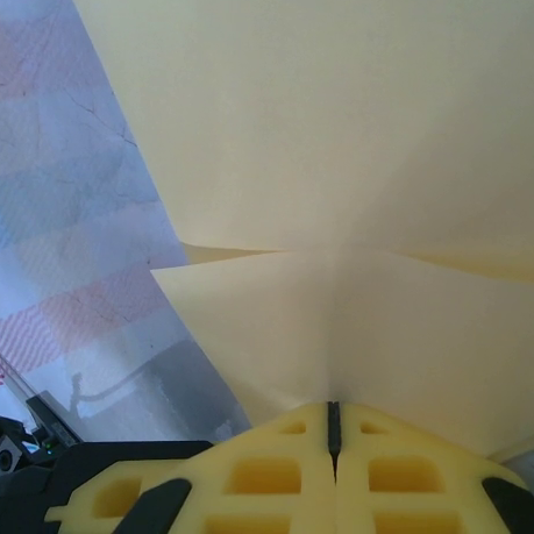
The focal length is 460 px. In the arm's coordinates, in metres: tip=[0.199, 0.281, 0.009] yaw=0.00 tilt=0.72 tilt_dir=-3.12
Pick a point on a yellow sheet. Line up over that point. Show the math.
Yellow sheet: at (495, 126)
Going straight down, the gripper lands at: (342, 422)
Gap right in the image ≈ 0.023 m
Gap up in the image ≈ 0.063 m
Image right, in the arm's axes = (cos(yaw), sin(yaw)) = (cos(0.00), sin(0.00)) = (1.000, 0.000)
Image up, in the arm's axes = (-sin(yaw), cos(yaw)) = (0.000, 1.000)
Move = gap right × image right + gap up × image up = 0.023 × (1.000, 0.000) + 0.063 × (0.000, 1.000) = (0.023, 0.063) m
Goal = tip + move = (0.199, 0.281) + (0.023, 0.063) = (0.222, 0.344) m
Length of the move = √(0.023² + 0.063²) = 0.067 m
Lined up to begin with (within 0.02 m)? 0.067 ≥ 0.02, so no
